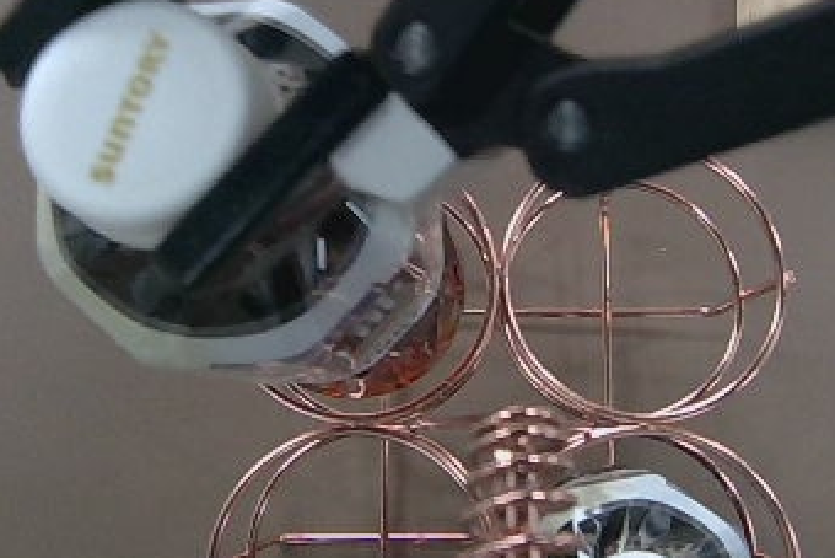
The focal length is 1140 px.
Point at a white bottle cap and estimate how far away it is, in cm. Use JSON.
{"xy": [143, 102], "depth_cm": 16.7}
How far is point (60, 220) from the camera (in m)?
0.216
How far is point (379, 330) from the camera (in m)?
0.246
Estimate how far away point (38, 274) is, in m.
0.467
